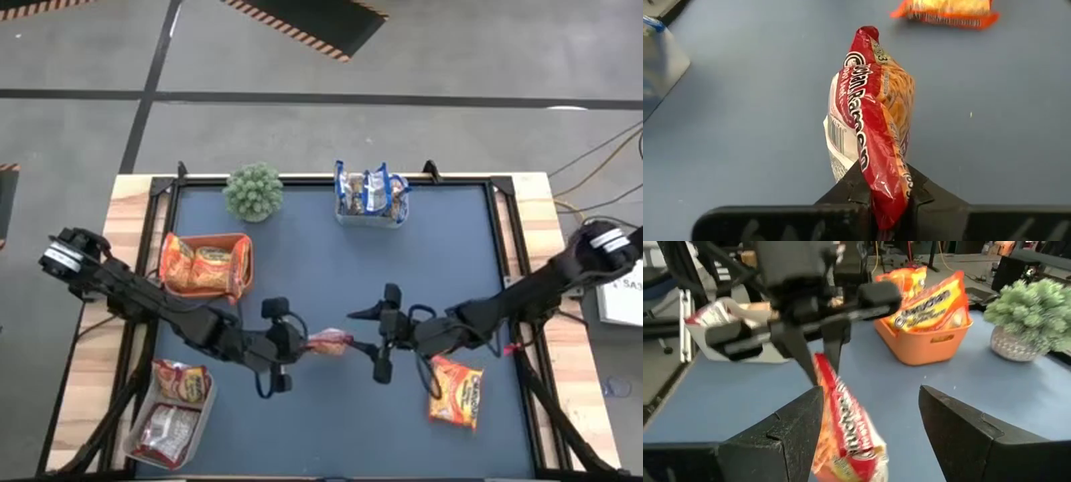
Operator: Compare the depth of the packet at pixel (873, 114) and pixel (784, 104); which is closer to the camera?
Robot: The packet at pixel (873, 114).
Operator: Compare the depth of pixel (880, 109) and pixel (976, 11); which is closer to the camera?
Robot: Pixel (880, 109).
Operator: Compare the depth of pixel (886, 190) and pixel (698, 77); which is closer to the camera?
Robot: Pixel (886, 190).
